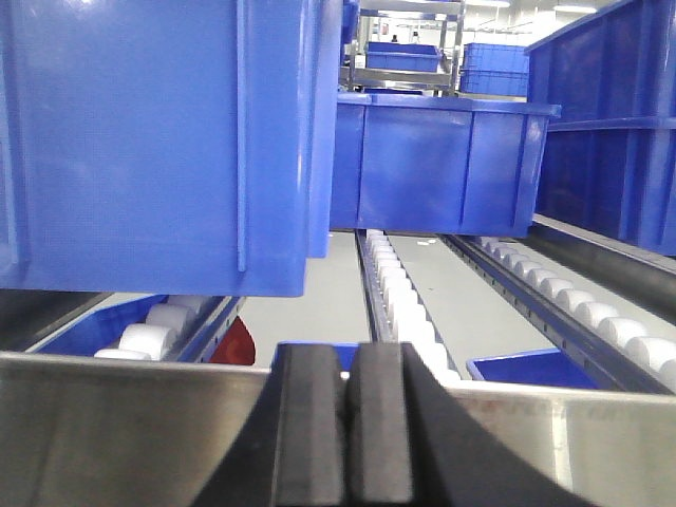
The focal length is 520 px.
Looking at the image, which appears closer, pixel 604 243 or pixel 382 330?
pixel 382 330

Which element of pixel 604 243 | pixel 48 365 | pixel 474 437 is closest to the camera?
pixel 474 437

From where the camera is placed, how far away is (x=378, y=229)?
68.0 centimetres

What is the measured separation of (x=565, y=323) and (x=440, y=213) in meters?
0.294

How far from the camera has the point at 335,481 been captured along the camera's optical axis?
0.071m

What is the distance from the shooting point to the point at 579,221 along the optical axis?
0.768 m

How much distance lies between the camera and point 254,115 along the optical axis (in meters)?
0.244

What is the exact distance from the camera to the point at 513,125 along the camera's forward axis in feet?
2.083

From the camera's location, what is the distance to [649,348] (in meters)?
0.334

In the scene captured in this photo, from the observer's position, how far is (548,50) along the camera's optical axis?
896 millimetres

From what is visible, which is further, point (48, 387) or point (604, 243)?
point (604, 243)

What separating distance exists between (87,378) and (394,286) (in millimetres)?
292

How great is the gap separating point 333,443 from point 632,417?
16.5cm

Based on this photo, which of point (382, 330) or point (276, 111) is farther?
point (382, 330)

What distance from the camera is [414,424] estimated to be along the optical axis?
0.082m

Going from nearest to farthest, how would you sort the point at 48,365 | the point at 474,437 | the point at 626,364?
1. the point at 474,437
2. the point at 48,365
3. the point at 626,364

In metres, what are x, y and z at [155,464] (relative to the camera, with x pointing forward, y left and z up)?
(0.196, 0.066, -0.086)

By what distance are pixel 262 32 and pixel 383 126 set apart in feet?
1.380

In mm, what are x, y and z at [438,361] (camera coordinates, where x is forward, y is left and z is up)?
(332, -67, -82)

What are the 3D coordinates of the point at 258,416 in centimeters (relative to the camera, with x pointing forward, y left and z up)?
(8.4, 1.2, -2.9)

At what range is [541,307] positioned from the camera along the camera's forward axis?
427 mm

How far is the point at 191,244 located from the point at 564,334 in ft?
0.926

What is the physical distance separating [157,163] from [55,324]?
25.1 centimetres
